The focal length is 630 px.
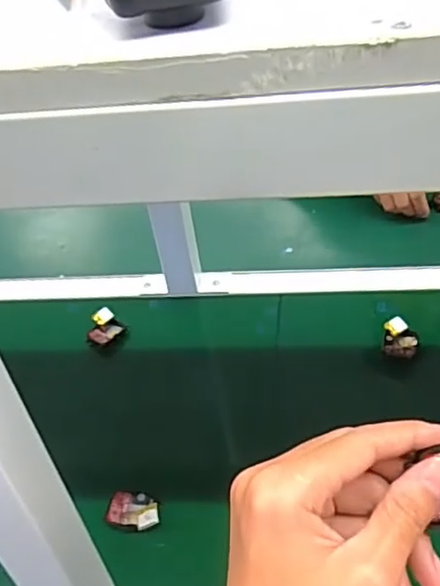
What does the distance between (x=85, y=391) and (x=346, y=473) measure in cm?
53.2

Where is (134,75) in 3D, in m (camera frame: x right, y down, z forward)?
(-0.031, -0.078, 0.231)

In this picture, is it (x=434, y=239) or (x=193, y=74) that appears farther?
(x=434, y=239)

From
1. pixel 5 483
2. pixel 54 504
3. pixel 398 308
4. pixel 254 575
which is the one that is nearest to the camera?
pixel 254 575

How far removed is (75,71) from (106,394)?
1.855 feet

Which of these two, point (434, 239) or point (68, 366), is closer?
point (68, 366)

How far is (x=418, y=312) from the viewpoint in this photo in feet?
4.293

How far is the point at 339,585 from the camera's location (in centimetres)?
23.3

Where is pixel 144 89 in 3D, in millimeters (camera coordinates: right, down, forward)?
(-27, -74, 233)

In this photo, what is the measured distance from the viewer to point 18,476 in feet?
1.122

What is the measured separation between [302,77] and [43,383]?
0.568 m

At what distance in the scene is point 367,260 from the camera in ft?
2.929

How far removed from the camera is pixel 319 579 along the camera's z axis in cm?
23.5

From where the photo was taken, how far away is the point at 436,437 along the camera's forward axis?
0.911 ft

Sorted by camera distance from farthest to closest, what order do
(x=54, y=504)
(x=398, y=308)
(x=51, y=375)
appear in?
(x=398, y=308), (x=51, y=375), (x=54, y=504)

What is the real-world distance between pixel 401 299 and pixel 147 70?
1.147m

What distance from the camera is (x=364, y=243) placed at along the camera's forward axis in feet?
2.922

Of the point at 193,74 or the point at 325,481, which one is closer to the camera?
the point at 193,74

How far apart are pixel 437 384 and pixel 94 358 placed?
2.890 ft

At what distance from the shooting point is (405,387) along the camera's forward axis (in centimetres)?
126.2

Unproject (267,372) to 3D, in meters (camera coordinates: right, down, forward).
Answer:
(0.087, 0.147, 1.134)

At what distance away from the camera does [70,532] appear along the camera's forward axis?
0.402m

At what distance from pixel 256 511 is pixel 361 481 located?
6.5 centimetres
